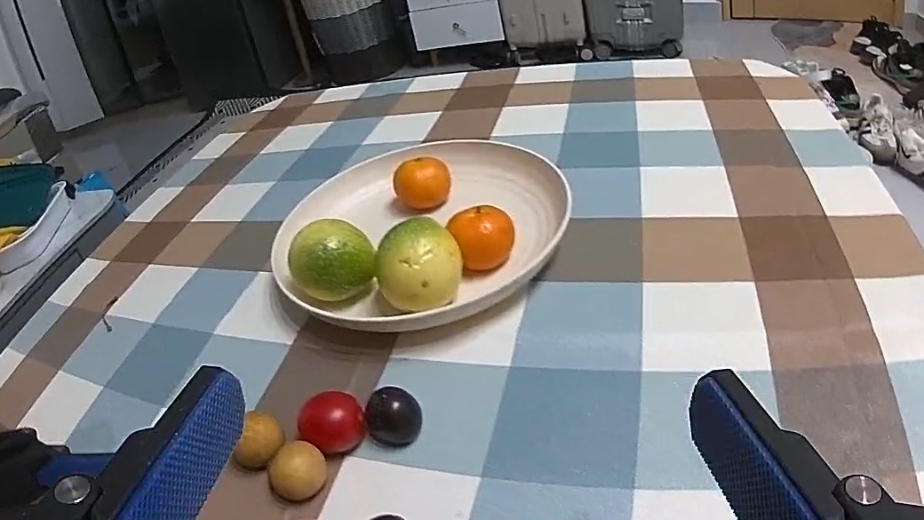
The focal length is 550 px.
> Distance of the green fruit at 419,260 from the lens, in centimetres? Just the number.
27.8
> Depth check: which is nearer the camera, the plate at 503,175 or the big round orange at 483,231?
big round orange
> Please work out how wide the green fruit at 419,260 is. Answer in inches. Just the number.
1.8
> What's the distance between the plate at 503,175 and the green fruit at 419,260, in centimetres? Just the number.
14.5
